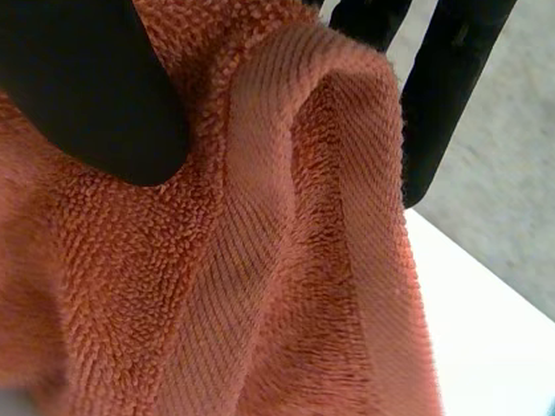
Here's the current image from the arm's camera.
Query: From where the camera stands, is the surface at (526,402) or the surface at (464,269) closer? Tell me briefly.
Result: Closer: the surface at (526,402)
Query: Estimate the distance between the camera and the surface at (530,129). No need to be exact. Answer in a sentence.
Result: The depth is 52 cm.
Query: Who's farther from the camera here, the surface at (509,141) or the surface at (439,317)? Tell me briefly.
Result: The surface at (509,141), by depth.
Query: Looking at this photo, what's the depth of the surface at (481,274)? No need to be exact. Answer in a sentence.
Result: The camera is 52 cm from the surface at (481,274).
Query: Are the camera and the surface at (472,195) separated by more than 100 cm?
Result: nope
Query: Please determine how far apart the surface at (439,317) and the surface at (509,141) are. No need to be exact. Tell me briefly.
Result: 24 cm or so.
